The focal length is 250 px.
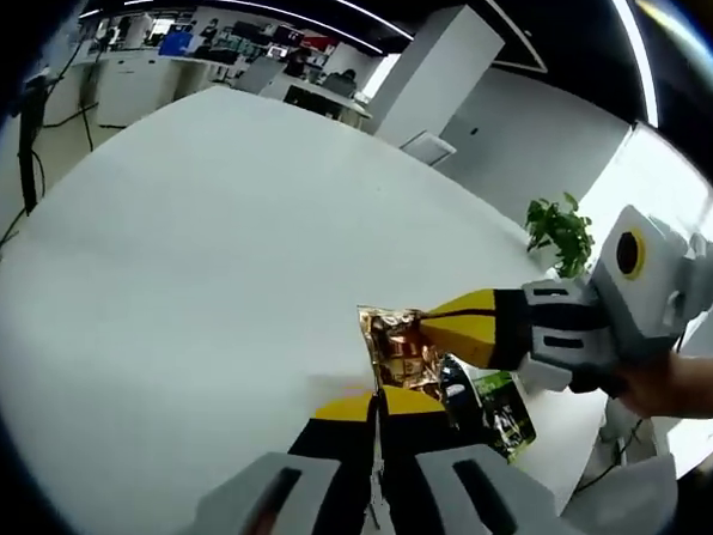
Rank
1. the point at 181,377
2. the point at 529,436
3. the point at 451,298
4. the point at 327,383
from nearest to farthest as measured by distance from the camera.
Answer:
the point at 181,377
the point at 327,383
the point at 529,436
the point at 451,298

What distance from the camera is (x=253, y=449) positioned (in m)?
0.10

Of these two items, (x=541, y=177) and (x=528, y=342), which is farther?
(x=541, y=177)

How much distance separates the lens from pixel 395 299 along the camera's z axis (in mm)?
248

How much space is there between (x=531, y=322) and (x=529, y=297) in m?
0.02

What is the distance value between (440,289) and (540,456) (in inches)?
9.85

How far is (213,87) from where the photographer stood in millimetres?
588

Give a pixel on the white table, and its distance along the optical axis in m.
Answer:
[220, 226], 0.205 m

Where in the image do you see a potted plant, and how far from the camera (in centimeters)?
(561,232), 72.3 centimeters

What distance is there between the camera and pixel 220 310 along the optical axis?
0.15 m

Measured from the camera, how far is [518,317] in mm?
125

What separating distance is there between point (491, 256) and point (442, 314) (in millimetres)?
461

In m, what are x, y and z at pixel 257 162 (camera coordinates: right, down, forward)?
(-0.145, -0.153, 0.326)

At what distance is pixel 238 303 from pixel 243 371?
51mm

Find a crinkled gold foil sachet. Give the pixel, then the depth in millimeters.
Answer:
(394, 344), 142 millimeters

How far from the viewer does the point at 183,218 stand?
0.615 feet

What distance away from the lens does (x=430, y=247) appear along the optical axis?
1.255 ft

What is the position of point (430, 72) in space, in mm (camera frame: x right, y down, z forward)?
(748, -2092, 2023)

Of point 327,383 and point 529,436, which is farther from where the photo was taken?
point 529,436

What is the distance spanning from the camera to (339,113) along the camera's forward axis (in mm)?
2727
